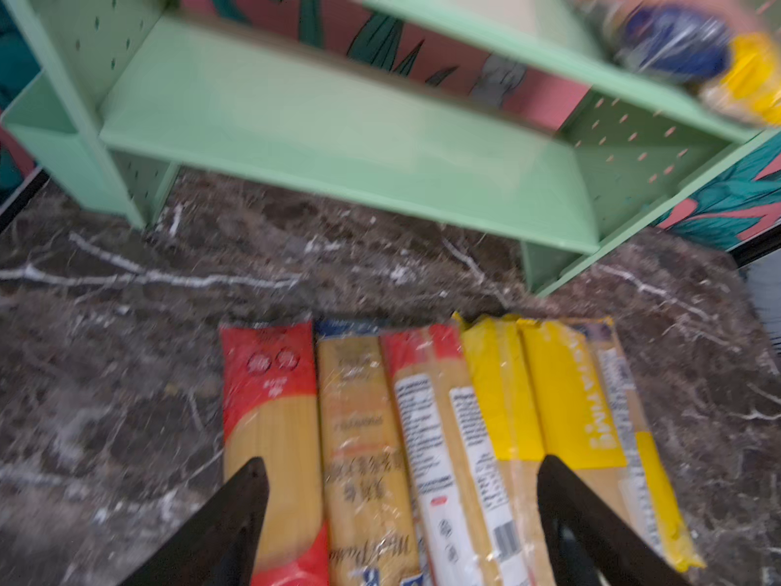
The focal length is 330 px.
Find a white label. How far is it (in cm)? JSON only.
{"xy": [453, 557], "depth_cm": 24.9}
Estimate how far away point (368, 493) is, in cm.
27.7
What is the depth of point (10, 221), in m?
0.343
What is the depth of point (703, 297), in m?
0.601
